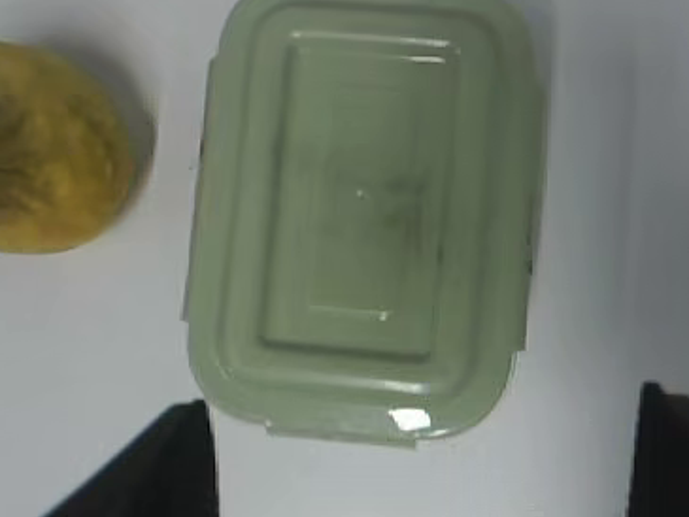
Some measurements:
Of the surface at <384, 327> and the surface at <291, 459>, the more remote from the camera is the surface at <291, 459>.
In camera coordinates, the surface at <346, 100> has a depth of 0.285 metres.
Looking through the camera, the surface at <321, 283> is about 0.281 metres away.
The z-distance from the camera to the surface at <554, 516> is 0.321 metres.
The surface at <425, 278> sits 0.276 metres from the camera.
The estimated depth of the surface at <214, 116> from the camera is 0.294 metres.
